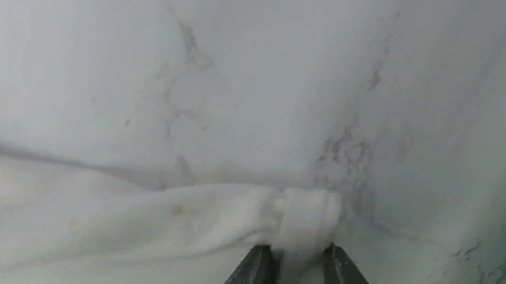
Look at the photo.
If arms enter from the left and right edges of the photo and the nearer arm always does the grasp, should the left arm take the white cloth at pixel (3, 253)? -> yes
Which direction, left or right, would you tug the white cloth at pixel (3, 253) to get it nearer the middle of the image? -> right
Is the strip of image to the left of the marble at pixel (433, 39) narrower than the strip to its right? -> no
